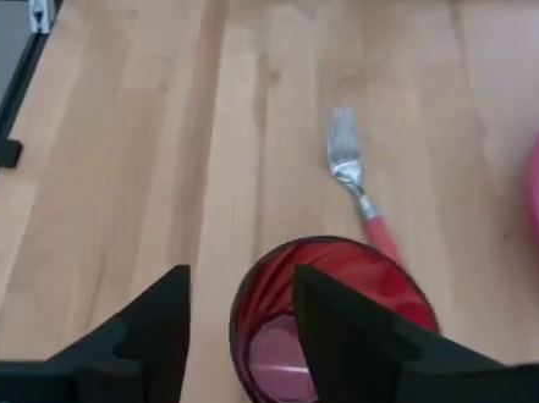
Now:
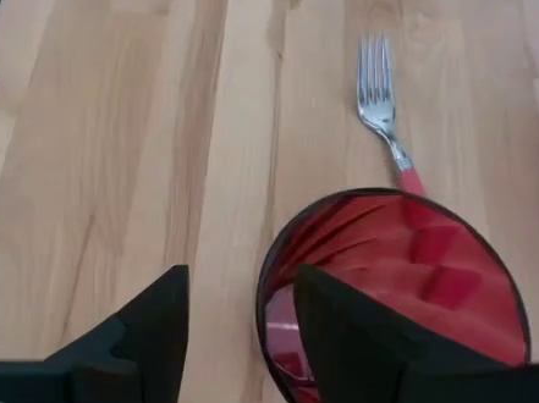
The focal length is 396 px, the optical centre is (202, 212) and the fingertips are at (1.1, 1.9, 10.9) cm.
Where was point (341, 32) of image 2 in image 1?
[315, 103]
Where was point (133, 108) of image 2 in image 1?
[139, 169]
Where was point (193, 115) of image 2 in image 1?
[190, 174]
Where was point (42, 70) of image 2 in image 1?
[62, 140]
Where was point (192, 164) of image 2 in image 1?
[189, 216]
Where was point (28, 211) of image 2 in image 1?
[49, 261]
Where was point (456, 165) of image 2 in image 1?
[417, 214]
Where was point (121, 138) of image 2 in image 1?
[128, 196]
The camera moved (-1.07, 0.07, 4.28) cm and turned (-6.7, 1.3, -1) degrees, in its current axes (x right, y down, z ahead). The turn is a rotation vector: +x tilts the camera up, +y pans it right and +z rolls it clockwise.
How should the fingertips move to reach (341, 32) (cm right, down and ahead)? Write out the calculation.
In image 1: (315, 103)
Lens distortion: small
Corrected for the turn = (315, 103) rotated by (6.7, -1.3, 1) degrees = (312, 54)
Parallax in x = 312 − 341 = -29 px
Pixels from centre = 312 − 202 = 110 px
Depth = (focal length × move right − pixels from centre × move ahead) ÷ parallax = (396 × (-1.07) − 110 × 4.28) ÷ (-29) = (-423.72 − 470.8) ÷ (-29) = -894.52 ÷ (-29) = 30.8 cm
Right of the camera ≈ 11.0 cm
Down from the camera ≈ -14.2 cm
Offset = (right, down, depth) − fingertips = (11.0, -14.2, 30.8) − (1.1, 1.9, 10.9) = (9.9, -16.1, 19.9) cm
Would the fingertips close on that exact spot? no
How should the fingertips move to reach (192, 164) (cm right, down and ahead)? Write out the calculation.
In image 1: (189, 216)
Lens distortion: small
Corrected for the turn = (189, 216) rotated by (6.7, -1.3, 1) degrees = (180, 169)
Parallax in x = 180 − 192 = -12 px
Pixels from centre = 180 − 202 = -22 px
Depth = (focal length × move right − pixels from centre × move ahead) ÷ parallax = (396 × (-1.07) − (-22) × 4.28) ÷ (-12) = (-423.72 − (-94.16)) ÷ (-12) = -329.56 ÷ (-12) = 27.5 cm
Right of the camera = (x − centre x) × depth ÷ focal length = (192 − 202) × 27.5 ÷ 396 = -0.7 cm
Down from the camera = (y − centre y) × depth ÷ focal length = (164 − 212) × 27.5 ÷ 396 = -3.3 cm
Offset = (right, down, depth) − fingertips = (-0.7, -3.3, 27.5) − (1.1, 1.9, 10.9) = (-1.8, -5.2, 16.6) cm
Would the fingertips close on that exact spot? no
